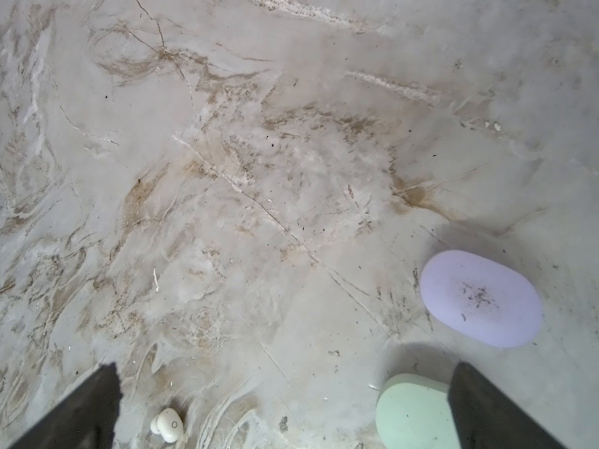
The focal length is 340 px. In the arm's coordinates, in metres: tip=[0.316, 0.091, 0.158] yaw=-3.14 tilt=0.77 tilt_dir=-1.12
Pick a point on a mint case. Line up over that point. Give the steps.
Mint case: pixel (416, 425)
Where the gripper would land: (364, 315)
Gap right in the image ≈ 0.029 m
Gap up in the image ≈ -0.049 m
Image right, in the arm's axes = (cos(yaw), sin(yaw)) = (cos(-3.14), sin(-3.14)) = (-1.000, -0.002)
Image up, in the arm's axes = (-sin(yaw), cos(yaw)) = (0.002, -1.000)
Move = gap right * image right + gap up * image up = 0.029 * (-1.000, -0.002) + (-0.049) * (0.002, -1.000) = (-0.029, 0.049) m
Goal = tip + move = (0.316, 0.091) + (-0.029, 0.049) = (0.287, 0.140) m
Distance to move = sqrt((-0.029)^2 + 0.049^2) = 0.057 m
Already lined up (within 0.02 m)? 0.057 >= 0.02, so no
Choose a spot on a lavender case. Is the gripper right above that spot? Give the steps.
Lavender case: pixel (481, 296)
Where the gripper would land: (364, 315)
Gap right in the image ≈ 0.066 m
Gap up in the image ≈ 0.014 m
Image right, in the arm's axes = (cos(yaw), sin(yaw)) = (cos(-3.14), sin(-3.14)) = (-1.000, -0.002)
Image up, in the arm's axes = (-sin(yaw), cos(yaw)) = (0.002, -1.000)
Move = gap right * image right + gap up * image up = 0.066 * (-1.000, -0.002) + 0.014 * (0.002, -1.000) = (-0.066, -0.014) m
Goal = tip + move = (0.316, 0.091) + (-0.066, -0.014) = (0.250, 0.077) m
Distance to move = sqrt((-0.066)^2 + (-0.014)^2) = 0.067 m
Lined up (within 0.02 m)? 0.067 >= 0.02, so no
